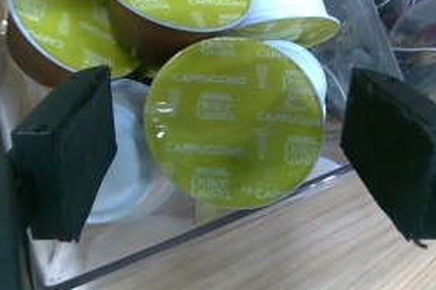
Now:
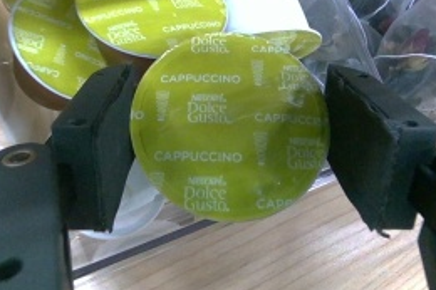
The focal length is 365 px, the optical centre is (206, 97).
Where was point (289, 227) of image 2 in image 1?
[287, 217]
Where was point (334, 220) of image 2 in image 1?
[332, 210]
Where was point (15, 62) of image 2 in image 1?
[13, 32]
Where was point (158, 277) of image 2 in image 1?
[156, 268]
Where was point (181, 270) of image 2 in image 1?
[180, 261]
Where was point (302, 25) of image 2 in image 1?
[321, 12]
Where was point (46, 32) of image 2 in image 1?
out of view
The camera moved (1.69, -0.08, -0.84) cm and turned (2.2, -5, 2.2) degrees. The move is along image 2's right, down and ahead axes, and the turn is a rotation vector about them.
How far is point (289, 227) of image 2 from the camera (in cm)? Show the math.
Same point in image 1: (287, 217)
Lens distortion: small
Corrected for the turn = (287, 217) rotated by (-2.2, 5, -2.2) degrees = (328, 232)
Shift in x = 328 - 289 = 39 px
Pixels from centre = 328 - 206 = 122 px
Depth = (focal length * move right - pixels from centre * move ahead) / shift = (365 * 1.69 - 122 * (-0.84)) / 39 = (616.85 - (-102.48)) / 39 = 719.33 / 39 = 18.4 cm
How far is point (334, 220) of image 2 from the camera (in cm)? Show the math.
Same point in image 1: (332, 210)
Lens distortion: small
Corrected for the turn = (332, 210) rotated by (-2.2, 5, -2.2) degrees = (376, 224)
Shift in x = 376 - 334 = 42 px
Pixels from centre = 376 - 206 = 170 px
Depth = (focal length * move right - pixels from centre * move ahead) / shift = (365 * 1.69 - 170 * (-0.84)) / 42 = (616.85 - (-142.8)) / 42 = 759.65 / 42 = 18.1 cm
